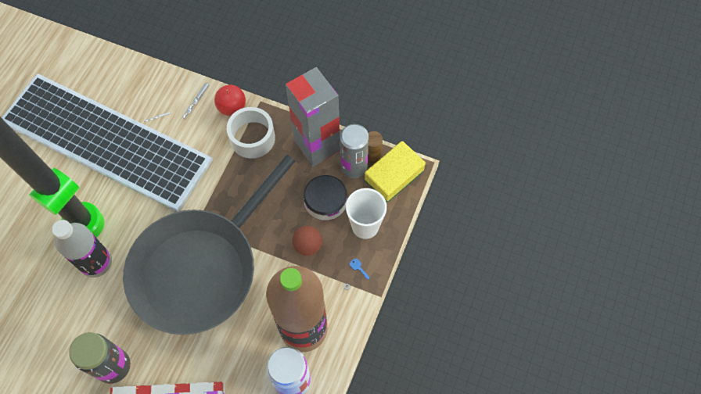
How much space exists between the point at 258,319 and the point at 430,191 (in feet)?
3.72

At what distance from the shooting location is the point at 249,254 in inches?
53.20

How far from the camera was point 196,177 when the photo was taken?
4.742 feet

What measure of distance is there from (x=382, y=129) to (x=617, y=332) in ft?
3.21

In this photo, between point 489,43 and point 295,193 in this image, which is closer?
point 295,193

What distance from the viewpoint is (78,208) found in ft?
4.35

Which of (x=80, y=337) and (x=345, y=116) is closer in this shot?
(x=80, y=337)

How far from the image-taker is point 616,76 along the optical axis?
254.1 centimetres

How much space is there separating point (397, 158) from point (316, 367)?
43.1cm

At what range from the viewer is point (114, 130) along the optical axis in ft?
4.87

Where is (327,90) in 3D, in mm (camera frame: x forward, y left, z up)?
(1290, 41, 189)

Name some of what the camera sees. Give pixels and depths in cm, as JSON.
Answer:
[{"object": "bottle", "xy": [81, 248], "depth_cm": 126.3}, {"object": "cylinder", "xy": [375, 146], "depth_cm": 140.9}, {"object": "ball", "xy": [307, 240], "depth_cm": 134.7}]

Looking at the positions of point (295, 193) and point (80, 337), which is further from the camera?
point (295, 193)

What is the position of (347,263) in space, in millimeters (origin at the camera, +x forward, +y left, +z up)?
(1387, 5, -127)

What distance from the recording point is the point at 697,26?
8.607 ft

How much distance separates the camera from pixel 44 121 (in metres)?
1.49

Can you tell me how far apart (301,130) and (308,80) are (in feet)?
0.39

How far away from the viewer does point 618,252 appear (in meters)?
2.28
